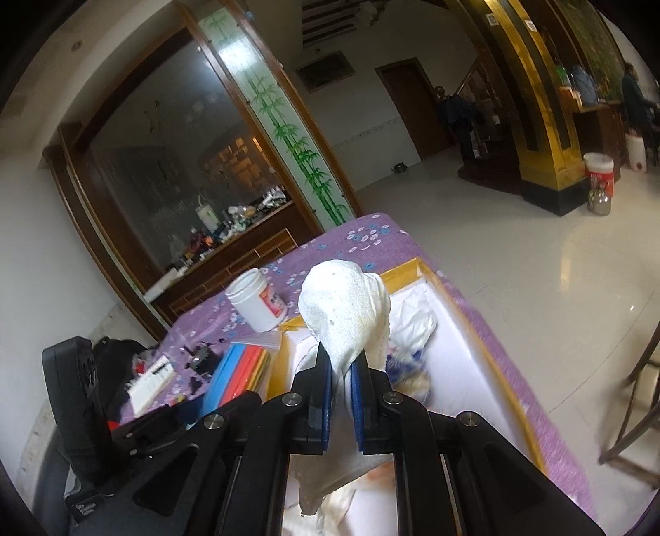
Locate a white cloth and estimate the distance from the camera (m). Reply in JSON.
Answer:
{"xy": [347, 313], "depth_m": 0.107}

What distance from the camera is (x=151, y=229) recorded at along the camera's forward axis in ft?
4.48

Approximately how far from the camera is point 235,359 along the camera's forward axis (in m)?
0.20

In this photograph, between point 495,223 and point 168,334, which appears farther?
point 495,223

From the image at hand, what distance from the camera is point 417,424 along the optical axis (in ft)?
0.20

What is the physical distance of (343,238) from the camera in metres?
0.69

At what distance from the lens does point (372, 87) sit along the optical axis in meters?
3.50

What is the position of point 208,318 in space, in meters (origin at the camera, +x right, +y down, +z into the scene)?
(-0.391, 0.105, 0.704)

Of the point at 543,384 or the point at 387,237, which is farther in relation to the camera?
the point at 543,384

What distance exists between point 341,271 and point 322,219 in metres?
1.38

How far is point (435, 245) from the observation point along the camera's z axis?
186.2 cm

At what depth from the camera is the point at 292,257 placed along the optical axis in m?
0.75

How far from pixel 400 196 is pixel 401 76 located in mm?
2714

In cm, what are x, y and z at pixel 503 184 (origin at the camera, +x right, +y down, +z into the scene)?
(163.3, -97.2, 196.0)

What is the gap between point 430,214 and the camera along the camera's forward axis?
2323mm

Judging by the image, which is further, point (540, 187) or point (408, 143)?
point (408, 143)

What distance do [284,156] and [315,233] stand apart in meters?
0.47

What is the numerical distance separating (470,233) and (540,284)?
799mm
